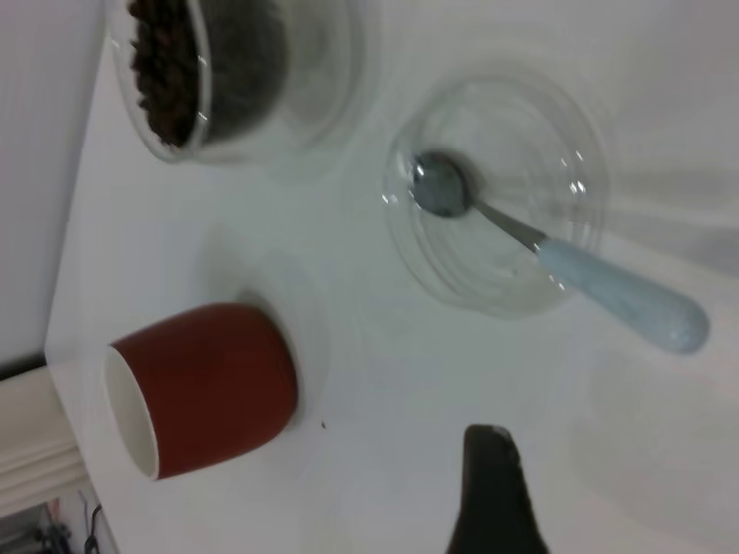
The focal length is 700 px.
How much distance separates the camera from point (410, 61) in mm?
271

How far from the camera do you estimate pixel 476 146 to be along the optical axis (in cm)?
25.5

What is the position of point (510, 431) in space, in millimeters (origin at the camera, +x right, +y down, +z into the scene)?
(58, 58, 277)

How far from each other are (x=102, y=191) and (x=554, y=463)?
0.478 meters

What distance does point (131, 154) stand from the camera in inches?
20.93

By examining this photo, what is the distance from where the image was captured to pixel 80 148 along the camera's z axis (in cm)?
63.0

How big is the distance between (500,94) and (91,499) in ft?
4.295

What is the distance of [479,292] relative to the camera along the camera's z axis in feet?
0.890

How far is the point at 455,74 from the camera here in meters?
0.255

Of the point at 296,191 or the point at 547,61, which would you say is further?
the point at 296,191

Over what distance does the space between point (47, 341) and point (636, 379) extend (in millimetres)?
868

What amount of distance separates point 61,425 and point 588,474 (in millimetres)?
856

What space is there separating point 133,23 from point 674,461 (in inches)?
10.53

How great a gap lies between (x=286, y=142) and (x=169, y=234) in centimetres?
19.2

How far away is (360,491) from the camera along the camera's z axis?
38.2cm

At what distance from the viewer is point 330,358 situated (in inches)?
14.67

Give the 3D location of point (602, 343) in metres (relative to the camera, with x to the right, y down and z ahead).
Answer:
(0.078, 0.020, 0.232)

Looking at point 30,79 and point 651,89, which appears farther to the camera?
point 30,79

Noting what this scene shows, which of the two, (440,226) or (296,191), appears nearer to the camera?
(440,226)

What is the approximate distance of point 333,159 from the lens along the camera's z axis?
32.7 centimetres

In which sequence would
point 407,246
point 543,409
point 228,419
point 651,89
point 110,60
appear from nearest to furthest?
point 651,89 → point 543,409 → point 407,246 → point 228,419 → point 110,60

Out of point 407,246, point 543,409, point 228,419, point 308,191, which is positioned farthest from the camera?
point 228,419

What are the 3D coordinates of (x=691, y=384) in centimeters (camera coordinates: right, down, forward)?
(9.7, 3.0, 21.1)
